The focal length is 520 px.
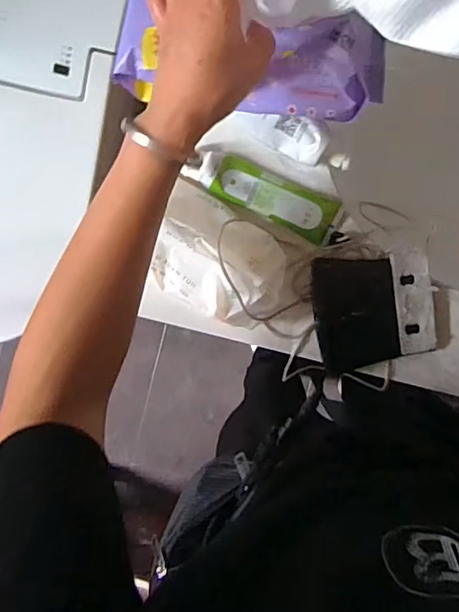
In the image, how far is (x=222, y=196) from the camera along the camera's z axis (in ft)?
1.625

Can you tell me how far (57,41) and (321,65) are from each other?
54.1 cm

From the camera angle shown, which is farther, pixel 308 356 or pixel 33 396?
pixel 308 356

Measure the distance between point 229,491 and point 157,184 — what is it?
0.311 metres

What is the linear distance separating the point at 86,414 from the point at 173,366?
110.3 cm

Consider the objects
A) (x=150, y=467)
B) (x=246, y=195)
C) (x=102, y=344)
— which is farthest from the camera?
(x=150, y=467)

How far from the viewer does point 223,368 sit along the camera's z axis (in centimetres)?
146.8

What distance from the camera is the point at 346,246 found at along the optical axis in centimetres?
53.2

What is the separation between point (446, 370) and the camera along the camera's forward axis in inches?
21.47

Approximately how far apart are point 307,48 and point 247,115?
0.287ft

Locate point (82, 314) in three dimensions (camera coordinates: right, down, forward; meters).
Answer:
(-0.091, 0.004, 0.331)

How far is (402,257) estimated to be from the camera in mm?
508

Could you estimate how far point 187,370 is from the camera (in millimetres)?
1459

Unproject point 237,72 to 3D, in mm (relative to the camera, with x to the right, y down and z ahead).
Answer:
(5, -153, 327)

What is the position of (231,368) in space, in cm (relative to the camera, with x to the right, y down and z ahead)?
(0.8, 16.7, 147.0)

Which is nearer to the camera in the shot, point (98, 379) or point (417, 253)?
point (98, 379)

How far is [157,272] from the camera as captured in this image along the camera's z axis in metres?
0.509

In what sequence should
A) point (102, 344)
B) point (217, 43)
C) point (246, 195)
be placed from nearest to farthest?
point (217, 43) → point (102, 344) → point (246, 195)

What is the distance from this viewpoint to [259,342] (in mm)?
546

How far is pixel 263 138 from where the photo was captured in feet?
1.622

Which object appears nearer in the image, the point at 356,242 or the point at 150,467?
the point at 356,242

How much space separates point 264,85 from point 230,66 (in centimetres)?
13.7

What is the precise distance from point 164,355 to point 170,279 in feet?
3.128
